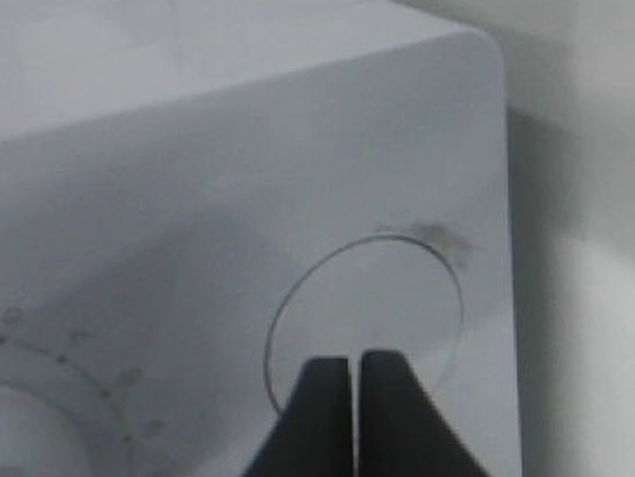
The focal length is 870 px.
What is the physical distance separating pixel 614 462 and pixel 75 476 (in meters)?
0.102

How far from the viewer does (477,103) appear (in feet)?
0.434

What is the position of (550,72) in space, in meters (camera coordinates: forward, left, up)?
(0.150, -0.041, 0.029)

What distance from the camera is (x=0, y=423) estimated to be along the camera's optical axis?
0.105 m

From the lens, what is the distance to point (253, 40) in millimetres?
135

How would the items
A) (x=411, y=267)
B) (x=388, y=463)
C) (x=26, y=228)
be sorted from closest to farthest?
1. (x=388, y=463)
2. (x=26, y=228)
3. (x=411, y=267)

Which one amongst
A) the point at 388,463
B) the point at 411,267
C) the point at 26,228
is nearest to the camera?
the point at 388,463

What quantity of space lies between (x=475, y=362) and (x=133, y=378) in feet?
0.194

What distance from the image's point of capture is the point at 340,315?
0.133 metres

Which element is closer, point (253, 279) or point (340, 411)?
point (340, 411)

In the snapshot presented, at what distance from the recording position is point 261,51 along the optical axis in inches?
5.04

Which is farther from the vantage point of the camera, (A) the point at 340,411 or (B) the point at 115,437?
(B) the point at 115,437

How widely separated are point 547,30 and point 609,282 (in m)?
0.045

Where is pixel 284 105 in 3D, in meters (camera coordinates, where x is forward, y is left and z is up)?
(0.118, 0.005, 0.018)

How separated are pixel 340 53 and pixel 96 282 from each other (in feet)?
0.151

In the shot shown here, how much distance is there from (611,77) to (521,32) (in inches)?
0.89

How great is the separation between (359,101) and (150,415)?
0.053 metres

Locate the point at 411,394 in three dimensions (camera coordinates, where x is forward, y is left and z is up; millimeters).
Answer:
(102, -11, -18)

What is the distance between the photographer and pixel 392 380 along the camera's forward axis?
0.347 ft

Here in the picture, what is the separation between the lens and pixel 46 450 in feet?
0.348

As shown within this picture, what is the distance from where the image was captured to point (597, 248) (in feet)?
0.499

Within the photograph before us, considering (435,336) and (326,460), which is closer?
(326,460)

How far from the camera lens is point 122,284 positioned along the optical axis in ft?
0.380
